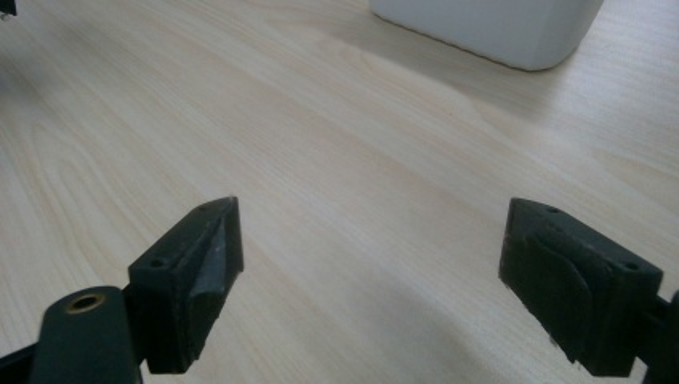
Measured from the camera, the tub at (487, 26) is 0.202 m away.
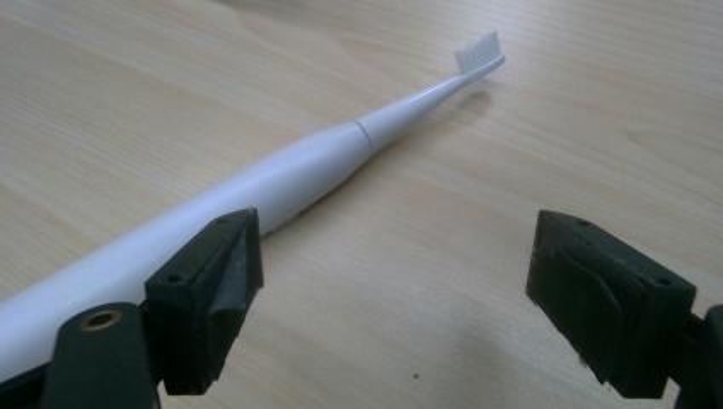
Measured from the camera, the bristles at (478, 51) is 0.165 m away.
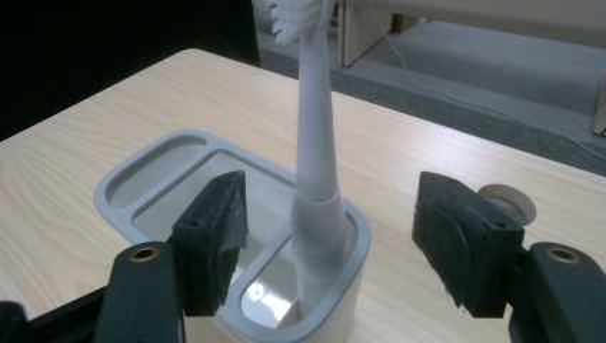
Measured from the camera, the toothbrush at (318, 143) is 0.097 m away.
